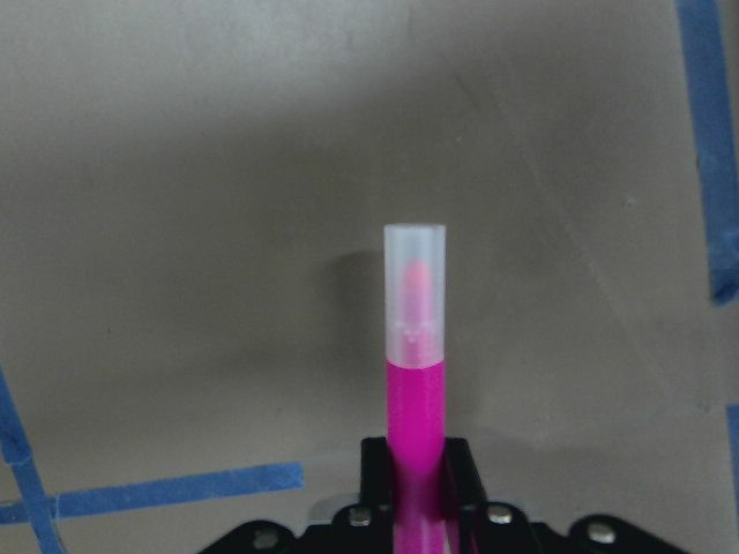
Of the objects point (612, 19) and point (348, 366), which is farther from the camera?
point (348, 366)

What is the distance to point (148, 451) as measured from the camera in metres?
0.187

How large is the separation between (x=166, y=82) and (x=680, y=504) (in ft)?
0.674

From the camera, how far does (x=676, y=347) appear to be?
158mm

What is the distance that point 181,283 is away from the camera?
6.81 inches

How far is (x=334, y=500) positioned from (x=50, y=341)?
111mm

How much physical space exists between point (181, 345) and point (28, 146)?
8.0cm

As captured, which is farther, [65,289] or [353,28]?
[65,289]

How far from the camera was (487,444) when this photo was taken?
0.563 feet

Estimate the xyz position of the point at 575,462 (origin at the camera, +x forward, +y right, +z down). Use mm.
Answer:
(169, 64, 58)

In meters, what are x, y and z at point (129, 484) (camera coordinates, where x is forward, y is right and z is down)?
(0.191, -0.087, 0.073)

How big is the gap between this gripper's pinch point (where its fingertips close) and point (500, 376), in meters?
0.039

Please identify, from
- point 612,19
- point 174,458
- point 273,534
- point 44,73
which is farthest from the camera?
point 174,458

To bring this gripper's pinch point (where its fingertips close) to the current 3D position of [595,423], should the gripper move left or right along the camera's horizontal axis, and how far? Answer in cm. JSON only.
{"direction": "right", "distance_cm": 5.7}

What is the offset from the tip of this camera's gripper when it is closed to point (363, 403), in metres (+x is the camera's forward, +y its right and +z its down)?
(0.013, -0.015, -0.017)

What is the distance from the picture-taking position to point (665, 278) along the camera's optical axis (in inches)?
6.08

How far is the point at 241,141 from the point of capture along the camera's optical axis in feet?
0.529

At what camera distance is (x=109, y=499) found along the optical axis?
0.635 ft

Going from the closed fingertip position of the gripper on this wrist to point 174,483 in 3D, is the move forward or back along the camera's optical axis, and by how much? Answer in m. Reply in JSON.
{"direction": "forward", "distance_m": 0.029}

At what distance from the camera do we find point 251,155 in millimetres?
162

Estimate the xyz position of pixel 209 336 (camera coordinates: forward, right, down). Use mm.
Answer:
(175, -53, 19)

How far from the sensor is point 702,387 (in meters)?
0.160

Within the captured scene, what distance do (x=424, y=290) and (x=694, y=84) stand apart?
92 mm

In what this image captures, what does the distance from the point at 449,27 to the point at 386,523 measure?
0.127m

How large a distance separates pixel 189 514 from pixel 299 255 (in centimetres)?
10.3

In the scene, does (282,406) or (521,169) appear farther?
(282,406)

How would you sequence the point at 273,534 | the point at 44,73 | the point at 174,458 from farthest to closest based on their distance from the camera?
the point at 174,458, the point at 44,73, the point at 273,534
